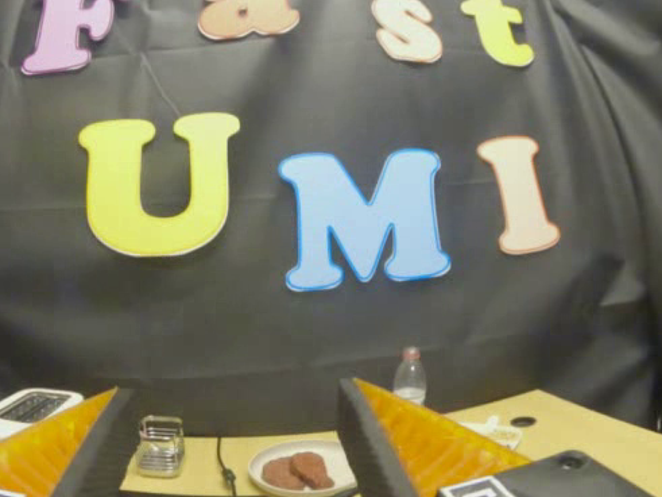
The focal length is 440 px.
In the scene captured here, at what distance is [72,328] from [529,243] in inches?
42.43

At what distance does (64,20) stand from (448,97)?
3.406ft

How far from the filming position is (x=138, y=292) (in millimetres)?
805

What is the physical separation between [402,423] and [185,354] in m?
0.79

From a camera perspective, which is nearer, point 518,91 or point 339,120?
point 339,120

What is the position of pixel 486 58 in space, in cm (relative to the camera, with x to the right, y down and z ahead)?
(47.8, -58.2, 107.1)

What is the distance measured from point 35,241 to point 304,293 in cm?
58.5

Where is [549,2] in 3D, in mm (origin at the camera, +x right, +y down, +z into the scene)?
(871, -934, 1172)

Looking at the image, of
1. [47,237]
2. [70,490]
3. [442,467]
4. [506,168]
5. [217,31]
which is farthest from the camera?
[506,168]

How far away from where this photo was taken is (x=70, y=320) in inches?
30.13

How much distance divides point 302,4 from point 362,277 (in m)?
0.80

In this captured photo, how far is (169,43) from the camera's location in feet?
2.88

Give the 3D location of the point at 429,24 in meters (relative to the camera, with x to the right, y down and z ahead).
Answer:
(0.318, -0.690, 1.050)

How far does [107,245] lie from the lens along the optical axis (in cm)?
78.8

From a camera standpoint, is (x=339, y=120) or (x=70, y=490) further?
(x=339, y=120)

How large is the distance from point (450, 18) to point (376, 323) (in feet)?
3.22

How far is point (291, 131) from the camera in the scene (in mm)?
915

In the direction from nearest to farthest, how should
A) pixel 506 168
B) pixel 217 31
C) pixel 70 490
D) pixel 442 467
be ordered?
1. pixel 70 490
2. pixel 442 467
3. pixel 217 31
4. pixel 506 168

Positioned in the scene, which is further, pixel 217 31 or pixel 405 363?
pixel 217 31

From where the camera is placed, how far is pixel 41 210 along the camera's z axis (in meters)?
0.76

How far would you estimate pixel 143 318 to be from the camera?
2.650ft

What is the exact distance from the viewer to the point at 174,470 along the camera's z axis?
0.65 m

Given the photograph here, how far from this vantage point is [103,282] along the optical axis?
0.79 m
